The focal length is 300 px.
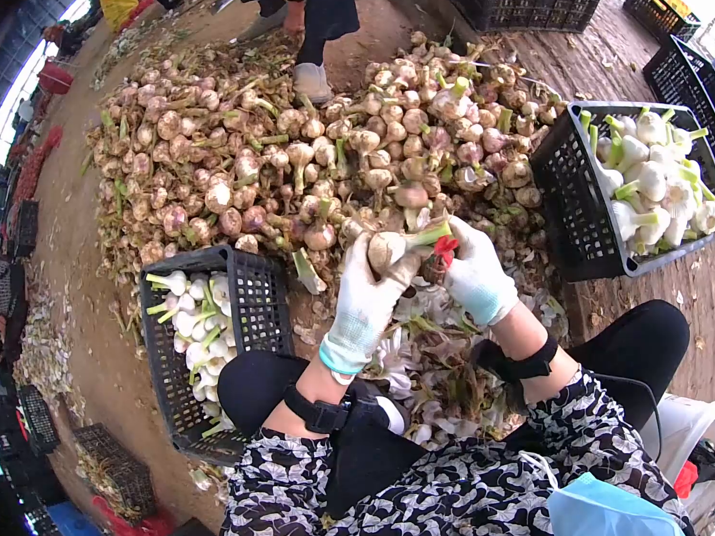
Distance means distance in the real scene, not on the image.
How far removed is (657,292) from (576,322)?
25.3cm

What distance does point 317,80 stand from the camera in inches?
25.81

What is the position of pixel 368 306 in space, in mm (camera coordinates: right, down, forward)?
(10, 35, 274)

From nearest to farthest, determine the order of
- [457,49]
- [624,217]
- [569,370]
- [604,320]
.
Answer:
[569,370], [624,217], [604,320], [457,49]

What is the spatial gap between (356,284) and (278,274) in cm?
44.3

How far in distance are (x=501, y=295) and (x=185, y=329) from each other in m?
0.61

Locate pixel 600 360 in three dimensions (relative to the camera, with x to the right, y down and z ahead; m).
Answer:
(0.371, 0.150, 0.325)

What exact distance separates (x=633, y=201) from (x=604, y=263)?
0.12m

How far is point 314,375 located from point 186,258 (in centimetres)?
42.4

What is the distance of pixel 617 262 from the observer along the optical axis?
31.4 centimetres

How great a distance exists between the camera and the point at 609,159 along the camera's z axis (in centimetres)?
35.0

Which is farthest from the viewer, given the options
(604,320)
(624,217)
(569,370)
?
(604,320)

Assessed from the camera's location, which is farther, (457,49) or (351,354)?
(457,49)

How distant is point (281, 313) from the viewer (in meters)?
0.68

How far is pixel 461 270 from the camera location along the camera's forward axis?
0.27 meters

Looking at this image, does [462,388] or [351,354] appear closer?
[351,354]

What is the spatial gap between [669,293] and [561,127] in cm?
51.9

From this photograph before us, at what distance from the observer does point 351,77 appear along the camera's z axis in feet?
2.46

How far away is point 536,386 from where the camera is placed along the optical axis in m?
0.25

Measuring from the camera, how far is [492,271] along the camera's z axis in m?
0.27

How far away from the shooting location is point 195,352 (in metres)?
0.54

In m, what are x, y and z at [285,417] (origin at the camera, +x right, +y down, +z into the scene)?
(-0.079, 0.156, 0.276)

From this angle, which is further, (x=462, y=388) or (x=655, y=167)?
(x=462, y=388)
